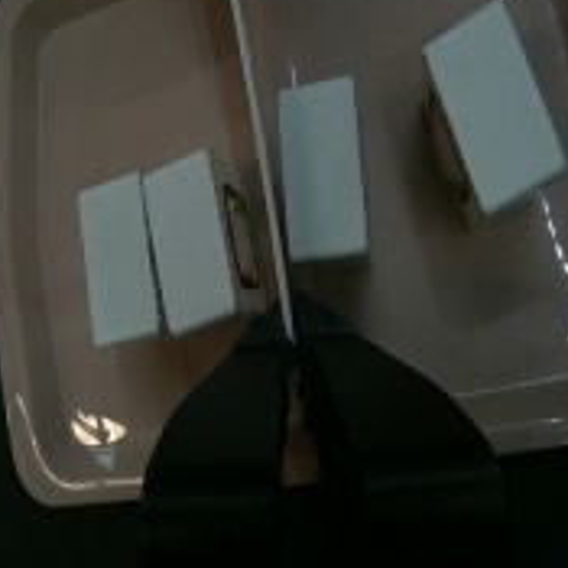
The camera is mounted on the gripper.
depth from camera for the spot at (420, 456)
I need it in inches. roughly 3.0 inches
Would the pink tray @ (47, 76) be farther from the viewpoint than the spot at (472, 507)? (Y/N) Y
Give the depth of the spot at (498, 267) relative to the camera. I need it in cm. roughly 15.7 centimetres
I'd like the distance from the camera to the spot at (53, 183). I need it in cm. roughly 19.3 centimetres
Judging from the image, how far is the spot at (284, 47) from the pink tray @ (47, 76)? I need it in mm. roughly 96 millimetres
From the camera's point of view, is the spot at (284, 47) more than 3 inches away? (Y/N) Y
